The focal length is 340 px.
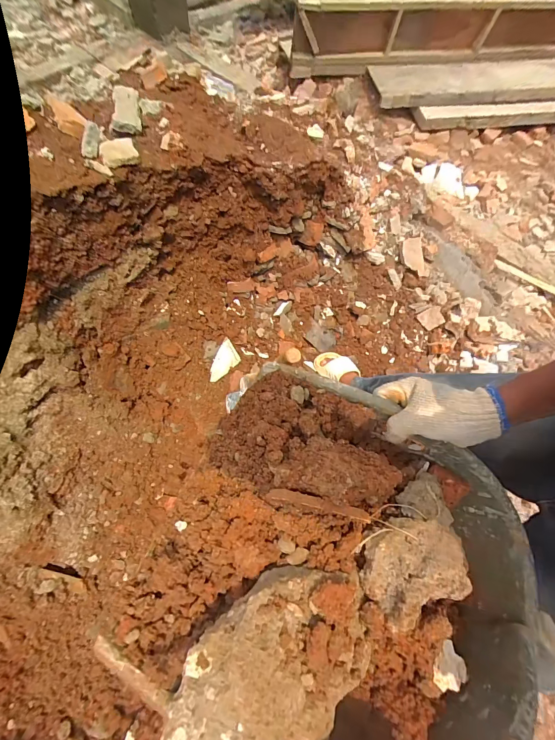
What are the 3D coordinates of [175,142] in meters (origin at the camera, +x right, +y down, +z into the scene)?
(-0.280, -0.623, 0.919)

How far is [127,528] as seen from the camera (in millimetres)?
1078

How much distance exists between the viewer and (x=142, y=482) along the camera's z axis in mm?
1114

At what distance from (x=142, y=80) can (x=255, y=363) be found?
1118mm

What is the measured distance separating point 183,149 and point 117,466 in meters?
0.975

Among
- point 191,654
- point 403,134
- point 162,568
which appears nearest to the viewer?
point 191,654

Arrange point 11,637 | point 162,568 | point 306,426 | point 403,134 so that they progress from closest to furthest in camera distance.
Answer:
point 162,568
point 306,426
point 11,637
point 403,134

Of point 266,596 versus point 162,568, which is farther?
point 162,568

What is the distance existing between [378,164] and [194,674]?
1.702m

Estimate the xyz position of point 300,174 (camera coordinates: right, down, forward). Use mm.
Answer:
(74, -639, 1098)

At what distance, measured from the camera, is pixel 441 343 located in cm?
143.2

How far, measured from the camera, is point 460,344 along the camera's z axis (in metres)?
1.468

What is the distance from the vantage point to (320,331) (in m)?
1.331

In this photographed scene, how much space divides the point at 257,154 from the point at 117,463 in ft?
3.569

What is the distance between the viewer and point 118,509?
1097 millimetres

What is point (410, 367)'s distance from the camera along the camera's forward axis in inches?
54.50

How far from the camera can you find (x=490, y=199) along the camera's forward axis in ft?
6.799

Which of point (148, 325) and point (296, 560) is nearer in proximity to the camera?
point (296, 560)

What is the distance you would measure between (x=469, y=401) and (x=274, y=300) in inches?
40.26

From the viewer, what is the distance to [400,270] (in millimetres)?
1516

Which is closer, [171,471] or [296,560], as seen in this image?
[296,560]

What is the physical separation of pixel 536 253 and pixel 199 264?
1.888m

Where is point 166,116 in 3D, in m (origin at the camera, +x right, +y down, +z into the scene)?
(-0.331, -0.758, 1.003)
